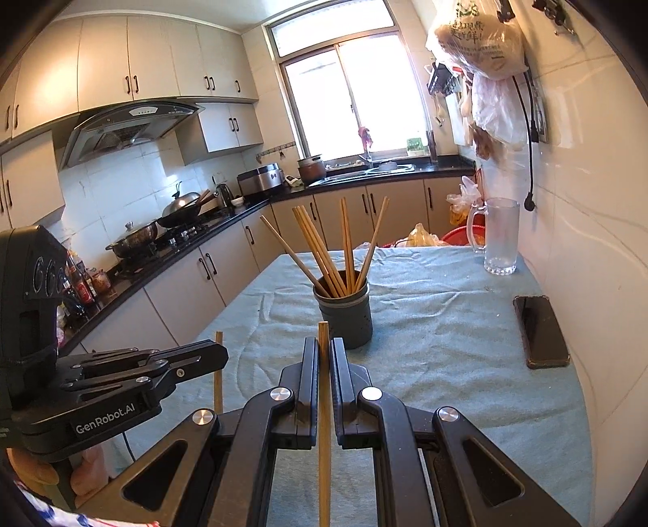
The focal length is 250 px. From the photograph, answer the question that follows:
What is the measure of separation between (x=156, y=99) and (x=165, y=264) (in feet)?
3.203

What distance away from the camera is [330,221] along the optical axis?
169.3cm

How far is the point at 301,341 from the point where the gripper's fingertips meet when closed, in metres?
0.305

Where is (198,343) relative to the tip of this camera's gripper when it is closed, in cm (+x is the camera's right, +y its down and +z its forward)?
(-8.7, 0.8, 2.8)

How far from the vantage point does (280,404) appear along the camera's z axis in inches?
2.91

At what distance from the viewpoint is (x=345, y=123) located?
72.82 inches

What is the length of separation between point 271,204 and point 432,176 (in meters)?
1.147

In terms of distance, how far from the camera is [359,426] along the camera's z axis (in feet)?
0.225

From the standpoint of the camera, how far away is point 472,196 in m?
1.040

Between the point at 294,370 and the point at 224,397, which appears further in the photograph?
the point at 224,397

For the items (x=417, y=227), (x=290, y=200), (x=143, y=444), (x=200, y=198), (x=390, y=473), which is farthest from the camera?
(x=290, y=200)

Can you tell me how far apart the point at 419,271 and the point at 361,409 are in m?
0.502

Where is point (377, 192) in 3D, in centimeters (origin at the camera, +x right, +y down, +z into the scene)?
(36.2, -55.0, 147.0)

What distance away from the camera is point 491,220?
1.335 feet

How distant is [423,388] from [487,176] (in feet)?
3.807

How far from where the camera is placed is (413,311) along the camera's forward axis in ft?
1.375

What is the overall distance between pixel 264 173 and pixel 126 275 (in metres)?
1.171

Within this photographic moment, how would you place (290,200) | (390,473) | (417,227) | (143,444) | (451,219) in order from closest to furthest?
(390,473), (143,444), (417,227), (451,219), (290,200)

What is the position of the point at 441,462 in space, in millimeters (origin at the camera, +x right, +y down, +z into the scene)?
(35, 53, 51)

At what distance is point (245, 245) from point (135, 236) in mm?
707

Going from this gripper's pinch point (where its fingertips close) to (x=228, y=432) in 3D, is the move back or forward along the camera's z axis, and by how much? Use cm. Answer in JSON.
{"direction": "back", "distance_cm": 6.6}

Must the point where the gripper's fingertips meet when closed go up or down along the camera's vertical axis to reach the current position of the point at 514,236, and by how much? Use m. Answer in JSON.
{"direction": "up", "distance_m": 0.126}

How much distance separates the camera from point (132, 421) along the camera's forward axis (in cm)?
6.9

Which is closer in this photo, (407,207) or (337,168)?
(407,207)

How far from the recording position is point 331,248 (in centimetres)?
180.7

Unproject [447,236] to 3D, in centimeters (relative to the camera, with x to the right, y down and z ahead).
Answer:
(54.2, -18.4, 94.8)

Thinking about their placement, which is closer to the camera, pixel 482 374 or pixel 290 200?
pixel 482 374
